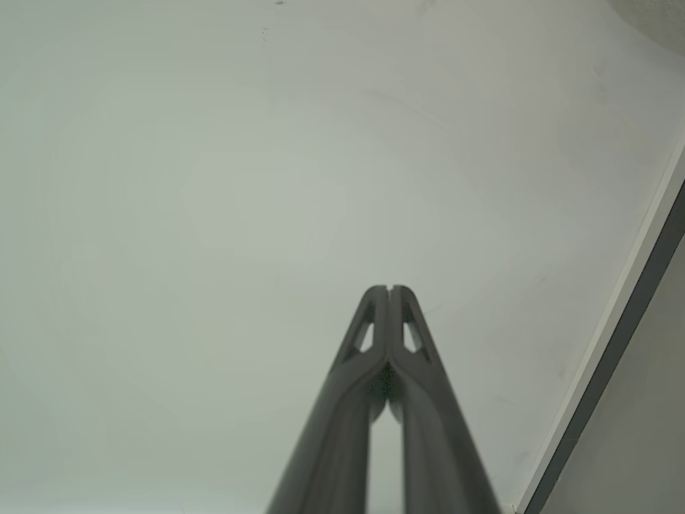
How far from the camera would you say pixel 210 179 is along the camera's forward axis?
0.57 meters

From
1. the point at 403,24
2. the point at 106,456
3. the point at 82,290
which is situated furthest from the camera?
the point at 106,456

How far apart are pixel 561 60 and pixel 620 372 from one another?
559 mm

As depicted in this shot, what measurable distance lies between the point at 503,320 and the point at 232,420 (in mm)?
539

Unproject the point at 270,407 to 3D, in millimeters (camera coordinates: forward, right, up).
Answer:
(779, -137, -281)

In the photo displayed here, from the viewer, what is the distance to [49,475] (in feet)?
2.95

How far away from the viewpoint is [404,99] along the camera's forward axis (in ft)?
1.64

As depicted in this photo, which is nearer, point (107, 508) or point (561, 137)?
point (561, 137)

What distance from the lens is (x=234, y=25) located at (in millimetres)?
475

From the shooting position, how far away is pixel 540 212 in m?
0.56

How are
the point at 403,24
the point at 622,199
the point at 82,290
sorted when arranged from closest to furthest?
the point at 403,24
the point at 622,199
the point at 82,290

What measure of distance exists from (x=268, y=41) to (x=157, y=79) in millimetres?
139

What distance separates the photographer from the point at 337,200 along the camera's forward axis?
1.872ft

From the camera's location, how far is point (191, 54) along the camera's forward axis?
49.4 centimetres

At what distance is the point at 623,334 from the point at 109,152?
2.735 ft

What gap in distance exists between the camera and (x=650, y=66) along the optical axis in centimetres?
46.0

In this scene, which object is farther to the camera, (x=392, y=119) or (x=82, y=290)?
(x=82, y=290)

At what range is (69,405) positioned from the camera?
789 millimetres

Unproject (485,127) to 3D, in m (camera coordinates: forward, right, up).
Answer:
(0.509, 0.180, 0.166)

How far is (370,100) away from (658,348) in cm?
59.4

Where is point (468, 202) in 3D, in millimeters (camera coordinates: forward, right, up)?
(559, 173, 77)

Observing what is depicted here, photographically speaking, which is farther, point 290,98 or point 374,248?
point 374,248

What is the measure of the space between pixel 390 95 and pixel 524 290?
363mm
